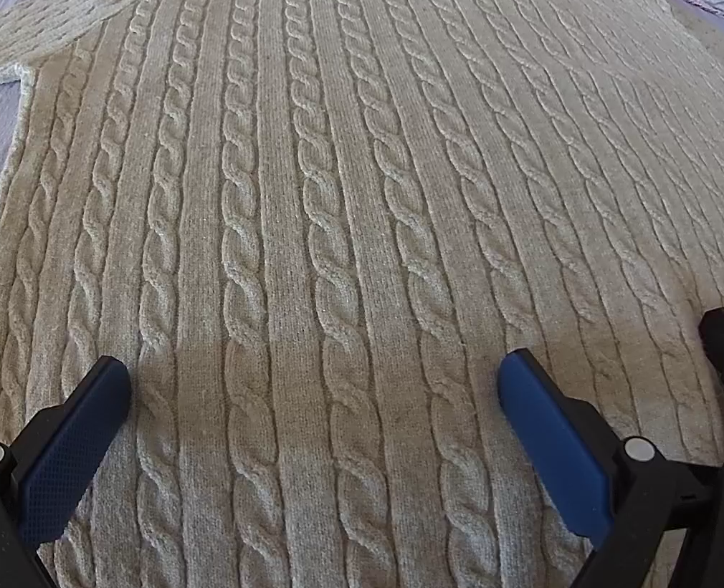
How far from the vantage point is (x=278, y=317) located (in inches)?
4.75

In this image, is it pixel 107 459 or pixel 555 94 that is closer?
pixel 107 459

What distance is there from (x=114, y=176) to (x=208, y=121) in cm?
4.2

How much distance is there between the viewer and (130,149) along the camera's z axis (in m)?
0.14

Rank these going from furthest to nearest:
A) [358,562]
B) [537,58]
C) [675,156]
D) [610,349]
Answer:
[537,58] → [675,156] → [610,349] → [358,562]

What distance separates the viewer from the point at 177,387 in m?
0.11

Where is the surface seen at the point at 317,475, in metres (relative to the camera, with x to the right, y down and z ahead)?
(-0.010, 0.045, 0.103)

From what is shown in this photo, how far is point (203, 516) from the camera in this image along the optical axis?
0.312 ft

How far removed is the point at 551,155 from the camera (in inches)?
6.21

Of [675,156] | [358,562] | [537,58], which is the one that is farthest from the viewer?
[537,58]

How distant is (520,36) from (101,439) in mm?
250

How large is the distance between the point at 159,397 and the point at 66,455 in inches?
1.46

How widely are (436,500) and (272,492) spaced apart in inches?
1.60

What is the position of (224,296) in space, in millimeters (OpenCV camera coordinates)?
(-39, 1, 122)

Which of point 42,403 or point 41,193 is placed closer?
point 42,403

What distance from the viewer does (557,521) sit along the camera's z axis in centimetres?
10.0

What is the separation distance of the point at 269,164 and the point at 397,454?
102 mm

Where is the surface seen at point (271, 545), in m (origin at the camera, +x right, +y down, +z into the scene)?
(-0.020, 0.062, 0.094)

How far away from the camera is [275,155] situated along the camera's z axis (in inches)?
5.75

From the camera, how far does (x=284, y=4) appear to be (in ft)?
0.64

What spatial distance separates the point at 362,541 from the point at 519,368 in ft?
0.19

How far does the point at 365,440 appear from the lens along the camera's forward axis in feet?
0.35

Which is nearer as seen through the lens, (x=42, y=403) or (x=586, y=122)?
(x=42, y=403)
